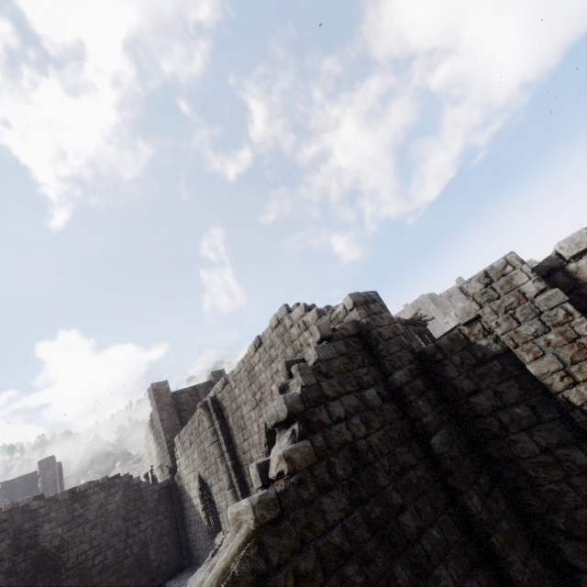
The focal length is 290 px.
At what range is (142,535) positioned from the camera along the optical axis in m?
17.5

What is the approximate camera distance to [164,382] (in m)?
23.4

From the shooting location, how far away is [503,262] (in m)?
6.26

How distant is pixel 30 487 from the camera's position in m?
37.0

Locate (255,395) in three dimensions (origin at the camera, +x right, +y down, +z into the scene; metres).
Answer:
(-1.51, 4.06, 11.65)

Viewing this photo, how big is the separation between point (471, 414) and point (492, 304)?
2.54 m

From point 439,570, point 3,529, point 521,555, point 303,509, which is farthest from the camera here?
point 3,529

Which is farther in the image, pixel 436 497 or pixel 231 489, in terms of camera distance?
pixel 231 489

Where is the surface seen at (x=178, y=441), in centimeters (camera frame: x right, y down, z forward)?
(-726, 934, 1852)

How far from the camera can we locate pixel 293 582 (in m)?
3.65

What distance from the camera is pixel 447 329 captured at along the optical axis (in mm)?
65000

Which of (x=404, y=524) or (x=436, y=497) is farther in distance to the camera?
(x=436, y=497)

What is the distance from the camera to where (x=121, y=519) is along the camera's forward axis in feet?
57.3

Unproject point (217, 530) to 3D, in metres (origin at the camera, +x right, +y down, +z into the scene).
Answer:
(-4.04, 12.65, 15.66)

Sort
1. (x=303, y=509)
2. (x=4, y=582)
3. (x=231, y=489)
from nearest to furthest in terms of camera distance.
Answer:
(x=303, y=509) < (x=231, y=489) < (x=4, y=582)

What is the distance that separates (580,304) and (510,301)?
1160 millimetres

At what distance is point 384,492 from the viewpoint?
5062mm

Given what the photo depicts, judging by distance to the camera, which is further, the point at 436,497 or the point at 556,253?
the point at 556,253

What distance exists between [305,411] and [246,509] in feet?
5.78

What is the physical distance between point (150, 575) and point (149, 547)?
51.7 inches

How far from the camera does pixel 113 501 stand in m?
17.8

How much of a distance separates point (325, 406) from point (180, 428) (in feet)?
66.7

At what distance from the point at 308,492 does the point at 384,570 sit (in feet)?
5.03
